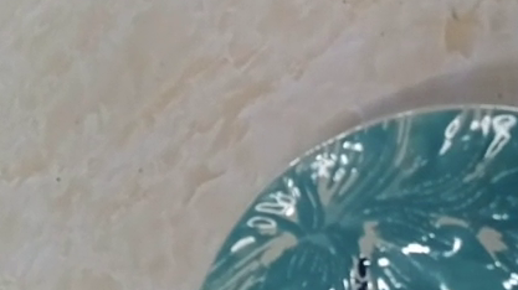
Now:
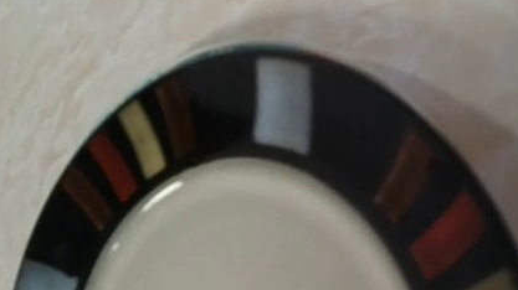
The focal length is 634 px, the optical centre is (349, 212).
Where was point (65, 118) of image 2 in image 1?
[225, 136]
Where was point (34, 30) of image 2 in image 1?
[184, 33]
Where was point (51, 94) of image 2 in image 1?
[206, 108]
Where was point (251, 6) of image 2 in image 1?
[478, 64]
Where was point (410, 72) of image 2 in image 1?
out of view
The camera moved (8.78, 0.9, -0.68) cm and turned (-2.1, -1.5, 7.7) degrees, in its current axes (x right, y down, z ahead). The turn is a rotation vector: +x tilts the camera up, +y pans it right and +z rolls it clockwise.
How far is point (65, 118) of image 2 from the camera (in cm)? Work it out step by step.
Match in image 1: (225, 136)
Lens distortion: too large to triangulate
Depth by eye ≈ 30.4 cm
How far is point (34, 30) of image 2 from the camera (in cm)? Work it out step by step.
Match in image 1: (184, 33)
Lens distortion: too large to triangulate
Depth by eye ≈ 33.4 cm
